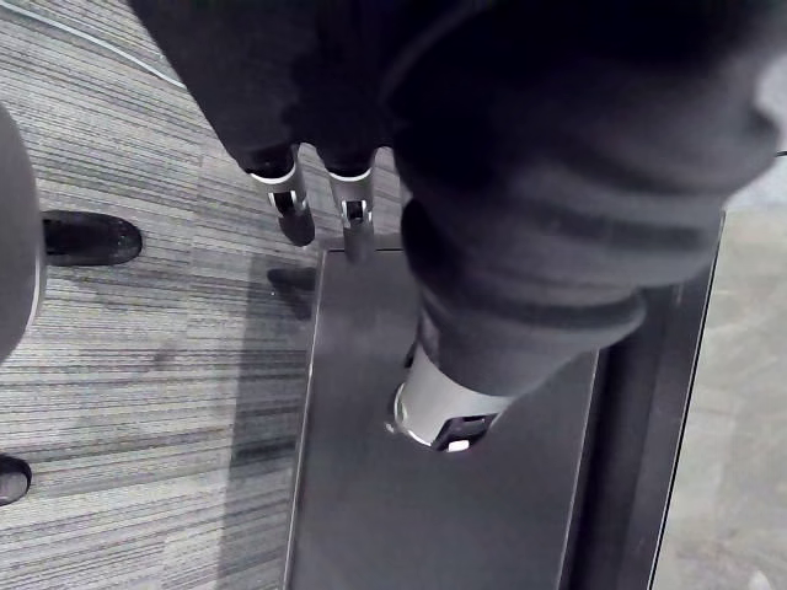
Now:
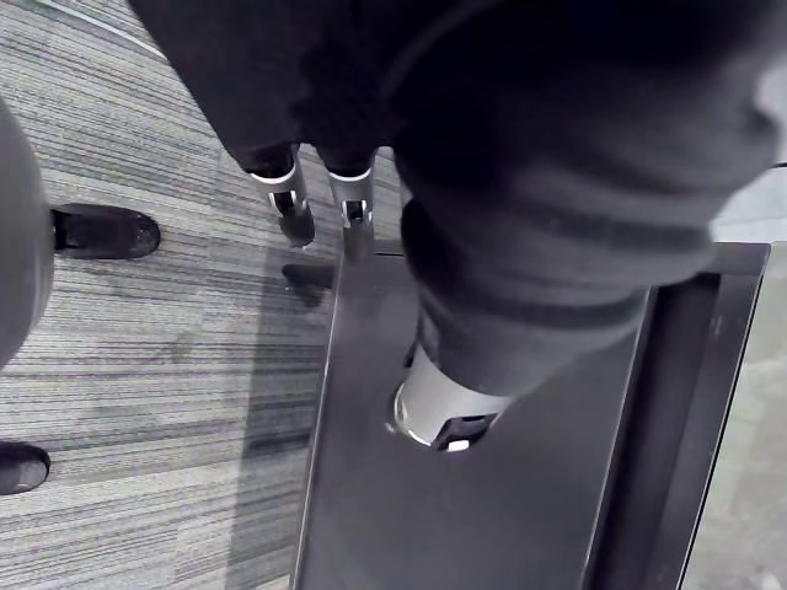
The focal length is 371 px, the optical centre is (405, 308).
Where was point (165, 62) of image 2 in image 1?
[147, 68]
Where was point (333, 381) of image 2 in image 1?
[318, 386]
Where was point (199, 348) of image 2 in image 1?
[184, 355]
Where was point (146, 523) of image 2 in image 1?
[132, 535]
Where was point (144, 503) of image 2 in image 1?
[129, 515]
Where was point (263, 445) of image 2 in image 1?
[252, 453]
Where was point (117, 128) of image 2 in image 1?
[97, 135]
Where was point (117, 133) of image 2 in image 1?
[97, 140]
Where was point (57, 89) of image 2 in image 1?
[36, 97]
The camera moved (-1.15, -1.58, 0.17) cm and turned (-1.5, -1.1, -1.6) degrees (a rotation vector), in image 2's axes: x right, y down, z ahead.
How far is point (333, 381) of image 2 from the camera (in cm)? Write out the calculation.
Match in image 1: (318, 386)
Lens distortion: small
Corrected for the turn = (318, 386) rotated by (1.5, 1.1, 1.6) degrees = (324, 373)
Shift in x = 324 - 333 = -9 px, too small to triangulate
Estimated depth: about 44.0 cm
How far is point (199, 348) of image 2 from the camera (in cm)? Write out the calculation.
Match in image 1: (184, 355)
Lens distortion: small
Corrected for the turn = (184, 355) rotated by (1.5, 1.1, 1.6) degrees = (193, 339)
Shift in y = 339 - 348 = -9 px, too small to triangulate
Estimated depth: about 58.6 cm
